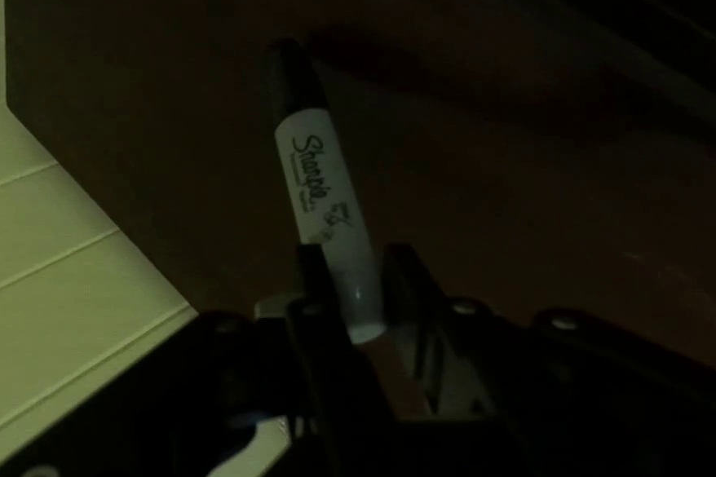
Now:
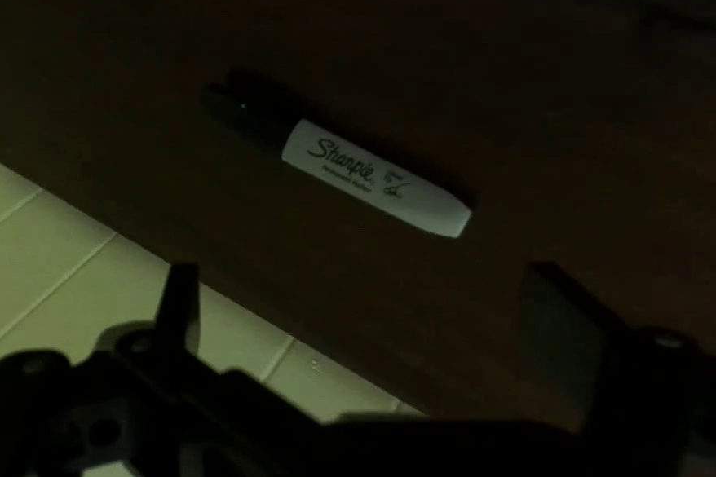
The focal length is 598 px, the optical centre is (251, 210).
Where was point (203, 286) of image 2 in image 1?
[189, 309]
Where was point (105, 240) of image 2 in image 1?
[103, 233]
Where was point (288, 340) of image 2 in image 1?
hidden
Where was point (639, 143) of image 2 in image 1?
out of view
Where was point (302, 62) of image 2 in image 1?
[368, 119]
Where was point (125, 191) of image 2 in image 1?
[140, 190]
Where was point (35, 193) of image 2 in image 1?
[48, 165]
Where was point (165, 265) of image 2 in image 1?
[157, 276]
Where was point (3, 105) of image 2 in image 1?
[43, 69]
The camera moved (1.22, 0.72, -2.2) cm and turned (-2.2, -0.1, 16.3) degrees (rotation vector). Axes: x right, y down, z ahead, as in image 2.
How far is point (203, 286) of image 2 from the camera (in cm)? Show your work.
Match in image 1: (189, 309)
Lens distortion: small
Corrected for the turn = (189, 309) rotated by (2.2, 0.1, -16.3) degrees = (217, 299)
Parallax in x = 217 − 203 = 14 px
Pixels from centre = 217 − 251 = -34 px
Depth = (focal length × move right − pixels from centre × move ahead) / parallax = (598 × 1.22 − (-34) × (-2.2)) / 14 = (729.56 − 74.8) / 14 = 654.76 / 14 = 46.8 cm
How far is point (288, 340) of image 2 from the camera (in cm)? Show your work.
Match in image 1: hidden, so can't triangulate
Depth ≈ 43.9 cm
